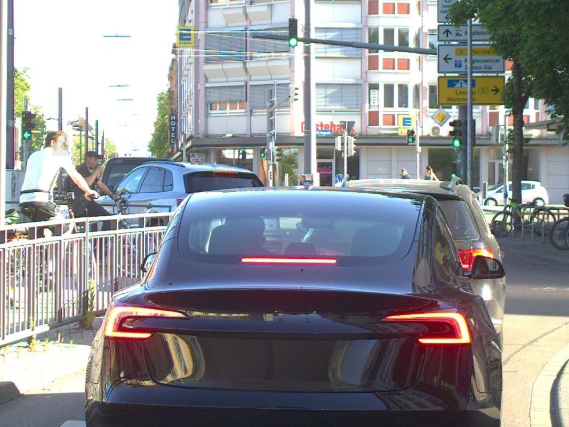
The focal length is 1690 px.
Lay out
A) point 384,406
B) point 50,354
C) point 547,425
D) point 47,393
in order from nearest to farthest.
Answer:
point 384,406 → point 547,425 → point 47,393 → point 50,354

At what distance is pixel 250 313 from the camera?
688 cm

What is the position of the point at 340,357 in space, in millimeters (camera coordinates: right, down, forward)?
(224, 576, 6854)

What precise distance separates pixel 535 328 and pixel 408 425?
9.94m

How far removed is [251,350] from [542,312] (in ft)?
38.8

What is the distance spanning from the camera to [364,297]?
22.6ft

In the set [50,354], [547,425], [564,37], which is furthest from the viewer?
[564,37]

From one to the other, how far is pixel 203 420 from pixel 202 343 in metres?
0.31

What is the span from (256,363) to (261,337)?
131 mm

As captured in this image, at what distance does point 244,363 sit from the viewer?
6.88 meters

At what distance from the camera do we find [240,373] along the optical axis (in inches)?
271

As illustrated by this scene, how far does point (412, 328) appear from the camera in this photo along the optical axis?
275 inches

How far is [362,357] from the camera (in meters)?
6.90

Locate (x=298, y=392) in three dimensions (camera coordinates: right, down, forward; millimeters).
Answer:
(57, 717, 6848)

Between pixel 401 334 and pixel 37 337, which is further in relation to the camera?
pixel 37 337

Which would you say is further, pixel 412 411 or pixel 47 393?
pixel 47 393

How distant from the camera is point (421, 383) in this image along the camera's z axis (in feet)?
22.1

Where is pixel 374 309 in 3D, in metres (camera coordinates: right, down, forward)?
(0.37, 0.39, 6.91)

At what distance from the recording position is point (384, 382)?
6.76 meters

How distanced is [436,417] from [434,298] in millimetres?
519

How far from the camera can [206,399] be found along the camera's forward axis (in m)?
6.99

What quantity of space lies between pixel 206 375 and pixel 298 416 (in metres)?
0.41

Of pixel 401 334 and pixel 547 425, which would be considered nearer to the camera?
pixel 401 334
